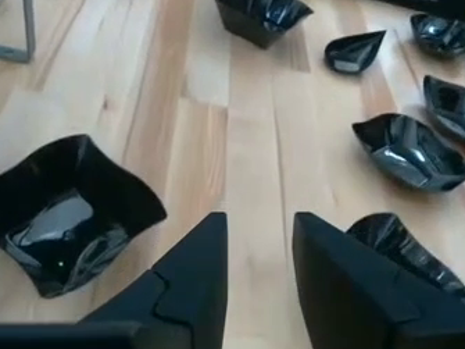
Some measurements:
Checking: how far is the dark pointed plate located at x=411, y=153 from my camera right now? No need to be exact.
around 38 cm

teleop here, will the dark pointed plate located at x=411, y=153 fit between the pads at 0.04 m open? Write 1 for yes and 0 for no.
0

